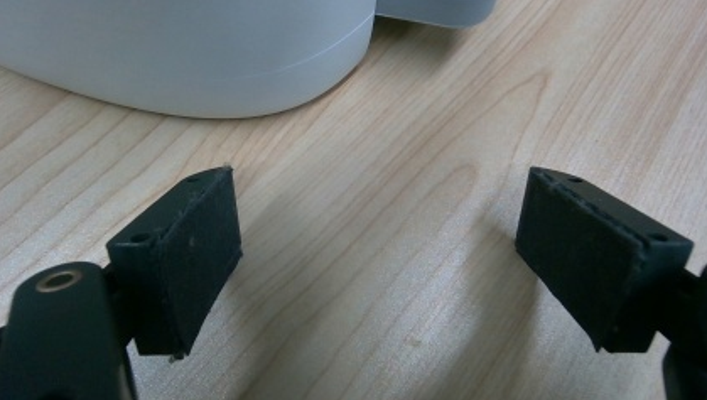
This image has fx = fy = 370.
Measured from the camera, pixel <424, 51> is 0.134 m away.
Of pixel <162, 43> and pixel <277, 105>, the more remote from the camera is pixel <277, 105>.
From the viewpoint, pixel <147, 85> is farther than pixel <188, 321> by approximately 0.037 m.
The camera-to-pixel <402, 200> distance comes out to 0.109 m.
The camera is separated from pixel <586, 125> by 0.121 m.
